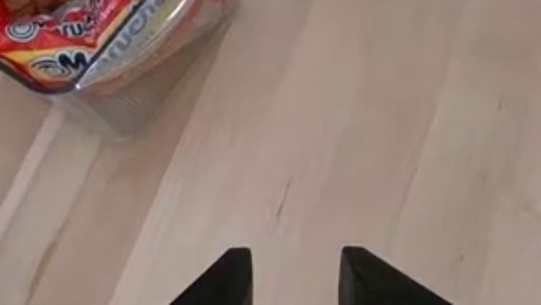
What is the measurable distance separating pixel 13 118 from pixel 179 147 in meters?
0.119

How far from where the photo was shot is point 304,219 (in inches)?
13.47

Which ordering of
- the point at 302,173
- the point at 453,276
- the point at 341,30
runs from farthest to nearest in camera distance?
the point at 341,30
the point at 302,173
the point at 453,276

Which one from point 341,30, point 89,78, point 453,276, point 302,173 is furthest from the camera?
point 341,30

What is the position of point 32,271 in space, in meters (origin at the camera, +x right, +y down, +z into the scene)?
(-0.144, 0.072, 0.349)

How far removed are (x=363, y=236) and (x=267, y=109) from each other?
0.319 ft

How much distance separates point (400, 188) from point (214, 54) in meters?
0.146

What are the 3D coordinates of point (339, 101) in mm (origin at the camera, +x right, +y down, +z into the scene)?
(41, -30, 366)

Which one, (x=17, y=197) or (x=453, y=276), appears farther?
(x=17, y=197)

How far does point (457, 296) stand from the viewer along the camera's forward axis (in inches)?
12.49

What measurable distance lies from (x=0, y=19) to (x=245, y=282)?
0.322 meters

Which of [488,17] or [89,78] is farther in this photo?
[488,17]

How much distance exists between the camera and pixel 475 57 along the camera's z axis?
1.200ft

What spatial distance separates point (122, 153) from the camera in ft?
1.216

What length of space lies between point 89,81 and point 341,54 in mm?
165

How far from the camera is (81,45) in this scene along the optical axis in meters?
0.295

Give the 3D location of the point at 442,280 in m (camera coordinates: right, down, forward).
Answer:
(0.091, 0.068, 0.321)

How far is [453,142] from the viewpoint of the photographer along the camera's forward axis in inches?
13.71

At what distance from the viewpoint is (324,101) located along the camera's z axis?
0.367m

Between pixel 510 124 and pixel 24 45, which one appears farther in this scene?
pixel 510 124

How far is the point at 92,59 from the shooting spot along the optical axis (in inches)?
11.00

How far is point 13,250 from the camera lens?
0.355 metres

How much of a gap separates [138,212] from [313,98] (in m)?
0.127
